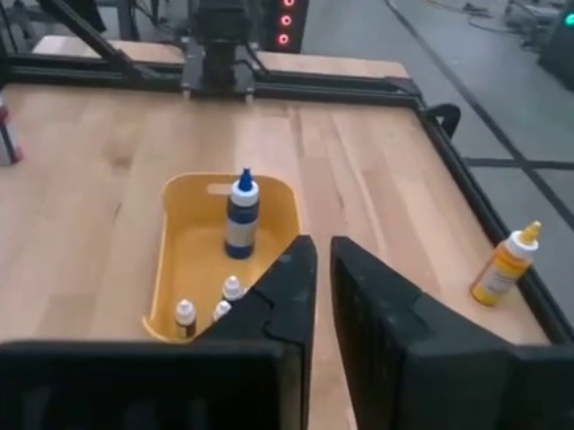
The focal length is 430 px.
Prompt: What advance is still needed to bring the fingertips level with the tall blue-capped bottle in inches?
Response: 12.2 in

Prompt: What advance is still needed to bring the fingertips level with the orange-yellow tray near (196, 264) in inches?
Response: 12.6 in

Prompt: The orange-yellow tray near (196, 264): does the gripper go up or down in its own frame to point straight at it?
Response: Down

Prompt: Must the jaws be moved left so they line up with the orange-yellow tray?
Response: Yes

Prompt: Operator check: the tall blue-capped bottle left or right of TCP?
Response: Left

